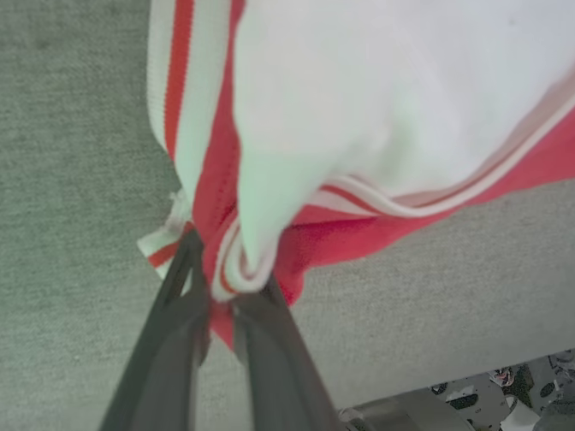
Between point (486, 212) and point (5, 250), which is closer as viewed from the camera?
point (5, 250)

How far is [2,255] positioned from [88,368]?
2.07 inches

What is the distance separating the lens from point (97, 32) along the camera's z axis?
0.099m

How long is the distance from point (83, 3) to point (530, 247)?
0.601ft

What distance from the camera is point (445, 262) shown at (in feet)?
0.564

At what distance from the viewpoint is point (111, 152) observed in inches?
4.45

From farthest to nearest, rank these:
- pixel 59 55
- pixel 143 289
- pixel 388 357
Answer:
pixel 388 357 > pixel 143 289 > pixel 59 55

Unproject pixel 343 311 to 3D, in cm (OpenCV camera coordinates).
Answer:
(2.0, 3.5, 16.5)

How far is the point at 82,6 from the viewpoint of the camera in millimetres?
95

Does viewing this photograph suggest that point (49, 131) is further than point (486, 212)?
No

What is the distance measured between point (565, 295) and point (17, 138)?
0.734ft

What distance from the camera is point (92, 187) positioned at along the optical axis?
116 millimetres

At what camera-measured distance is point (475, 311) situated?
0.622 ft

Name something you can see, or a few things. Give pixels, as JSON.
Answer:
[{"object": "garment", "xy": [450, 28]}]

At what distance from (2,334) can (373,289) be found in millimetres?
130

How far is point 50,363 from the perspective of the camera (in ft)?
0.461

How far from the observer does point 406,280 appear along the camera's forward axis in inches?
6.65

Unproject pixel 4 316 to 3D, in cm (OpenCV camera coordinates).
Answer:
(-9.1, 3.3, 12.7)
